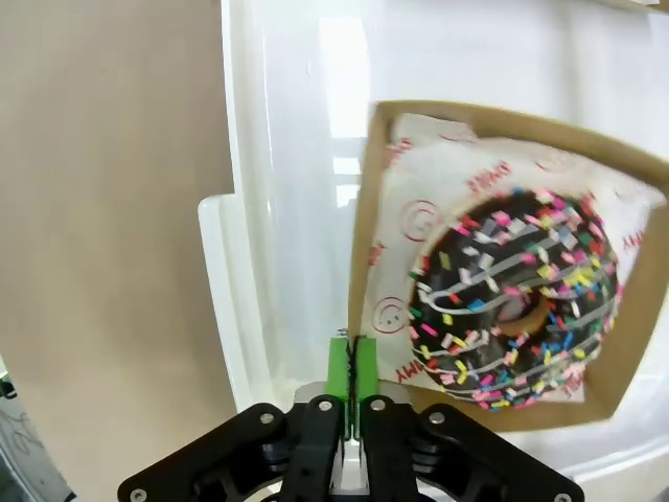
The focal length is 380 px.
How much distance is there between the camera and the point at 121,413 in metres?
0.219

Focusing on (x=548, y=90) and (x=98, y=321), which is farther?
(x=98, y=321)

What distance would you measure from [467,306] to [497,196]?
4.1 cm

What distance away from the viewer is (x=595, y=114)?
0.439 feet

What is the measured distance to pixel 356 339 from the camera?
0.156 metres

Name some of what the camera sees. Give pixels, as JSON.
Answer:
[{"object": "cardboard tray", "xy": [365, 241]}]

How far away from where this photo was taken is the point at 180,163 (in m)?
0.167

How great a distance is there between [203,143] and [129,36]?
0.251ft

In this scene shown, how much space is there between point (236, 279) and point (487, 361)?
0.347 feet

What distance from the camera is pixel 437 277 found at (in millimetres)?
133

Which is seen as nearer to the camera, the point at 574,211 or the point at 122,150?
the point at 574,211

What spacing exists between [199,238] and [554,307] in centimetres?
16.0

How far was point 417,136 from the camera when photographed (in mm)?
136

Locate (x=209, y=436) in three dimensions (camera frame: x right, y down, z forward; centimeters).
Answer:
(-3.6, 5.1, 9.7)

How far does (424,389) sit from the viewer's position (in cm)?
15.2

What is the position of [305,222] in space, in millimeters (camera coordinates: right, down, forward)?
(-13, -16, 161)

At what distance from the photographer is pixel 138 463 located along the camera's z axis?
0.767ft

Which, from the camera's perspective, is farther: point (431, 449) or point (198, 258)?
point (198, 258)
